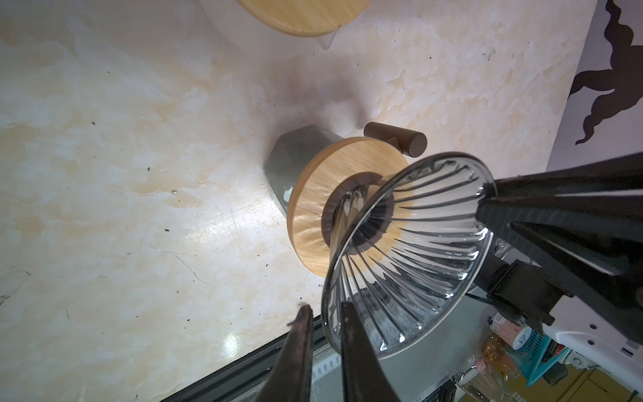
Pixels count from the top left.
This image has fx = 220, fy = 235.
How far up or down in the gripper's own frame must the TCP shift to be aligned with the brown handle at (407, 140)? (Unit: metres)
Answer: Move 0.041 metres up.
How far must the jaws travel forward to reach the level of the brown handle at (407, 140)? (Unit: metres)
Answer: About 0.116 metres along the axis.
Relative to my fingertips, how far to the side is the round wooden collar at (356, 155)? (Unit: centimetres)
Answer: My estimate is 2.1 centimetres right.
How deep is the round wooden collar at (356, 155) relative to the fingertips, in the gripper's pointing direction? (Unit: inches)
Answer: Approx. 2.7 inches.
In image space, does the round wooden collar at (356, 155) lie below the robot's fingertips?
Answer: No.
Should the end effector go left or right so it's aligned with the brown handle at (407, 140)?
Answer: I'm going with right.
